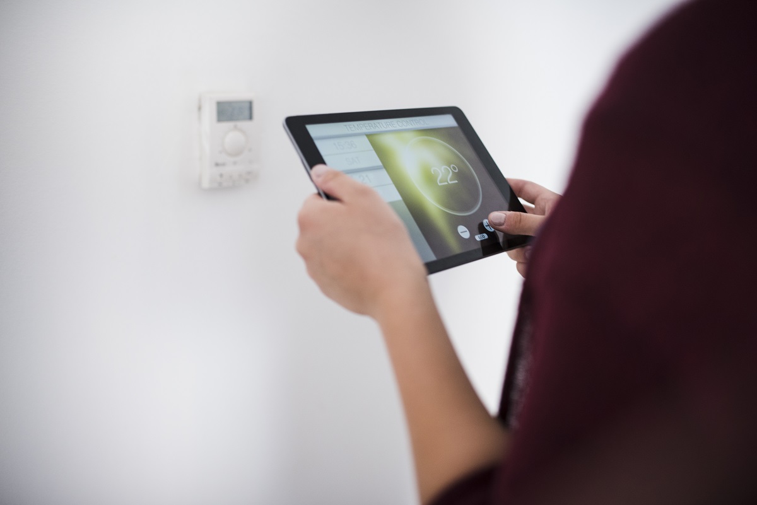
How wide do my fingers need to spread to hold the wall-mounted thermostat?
About 6.7 centimetres
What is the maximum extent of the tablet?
About 28.4 centimetres
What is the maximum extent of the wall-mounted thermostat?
About 10.9 centimetres
